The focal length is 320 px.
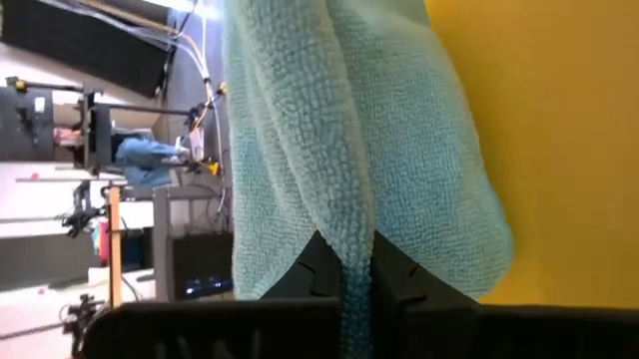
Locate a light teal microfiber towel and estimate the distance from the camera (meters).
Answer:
(339, 130), 0.088 meters

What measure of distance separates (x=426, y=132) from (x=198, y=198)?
2.92 meters

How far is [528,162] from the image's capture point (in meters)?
0.12

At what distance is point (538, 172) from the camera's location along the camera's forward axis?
4.79 inches

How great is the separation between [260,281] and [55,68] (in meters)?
4.71

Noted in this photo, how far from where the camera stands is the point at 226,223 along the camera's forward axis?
2.62 m

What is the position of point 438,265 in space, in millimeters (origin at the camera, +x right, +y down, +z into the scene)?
(39, 28, 109)

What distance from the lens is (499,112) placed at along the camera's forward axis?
13.3cm

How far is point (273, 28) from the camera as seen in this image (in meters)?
0.09

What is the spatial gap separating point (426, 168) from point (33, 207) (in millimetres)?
4838

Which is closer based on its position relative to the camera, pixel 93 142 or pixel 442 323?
pixel 442 323

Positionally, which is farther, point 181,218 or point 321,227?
point 181,218

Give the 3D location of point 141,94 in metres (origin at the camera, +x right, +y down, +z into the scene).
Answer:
(-2.293, -1.124, 4.060)

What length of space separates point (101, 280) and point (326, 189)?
111.74 inches

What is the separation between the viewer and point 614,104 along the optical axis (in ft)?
0.34

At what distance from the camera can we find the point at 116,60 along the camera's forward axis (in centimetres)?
374.4

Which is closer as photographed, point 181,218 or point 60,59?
point 181,218

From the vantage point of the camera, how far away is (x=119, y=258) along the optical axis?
2246mm
